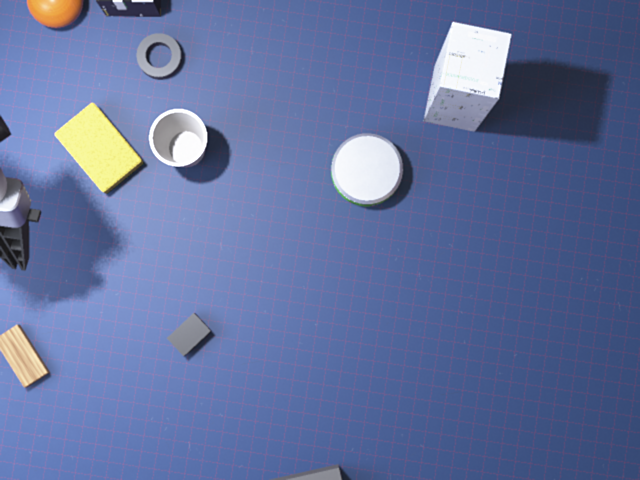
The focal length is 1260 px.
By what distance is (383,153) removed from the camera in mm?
1504

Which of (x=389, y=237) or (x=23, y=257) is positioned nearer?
(x=23, y=257)

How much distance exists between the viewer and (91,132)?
1513mm

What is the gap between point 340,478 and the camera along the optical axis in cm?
146.6

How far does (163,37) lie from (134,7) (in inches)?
2.00

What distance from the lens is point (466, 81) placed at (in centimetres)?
132.7

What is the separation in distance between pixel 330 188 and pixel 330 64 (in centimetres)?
15.3

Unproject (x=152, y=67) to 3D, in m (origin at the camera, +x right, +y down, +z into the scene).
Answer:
(-0.203, -0.209, 1.528)

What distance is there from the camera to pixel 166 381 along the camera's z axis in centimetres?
151.8

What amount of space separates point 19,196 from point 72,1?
0.34 m

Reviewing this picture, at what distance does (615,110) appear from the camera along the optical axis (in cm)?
154.3

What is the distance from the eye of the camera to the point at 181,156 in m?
1.53

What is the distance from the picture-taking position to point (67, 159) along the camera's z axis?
153.9cm

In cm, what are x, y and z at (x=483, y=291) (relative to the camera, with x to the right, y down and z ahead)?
(19.7, 6.2, 152.6)

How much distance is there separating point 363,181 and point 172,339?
295 mm

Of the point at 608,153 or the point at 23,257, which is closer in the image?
the point at 23,257

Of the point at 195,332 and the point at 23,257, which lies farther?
the point at 195,332

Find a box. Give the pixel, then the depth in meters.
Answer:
(467, 76), 1.328 meters
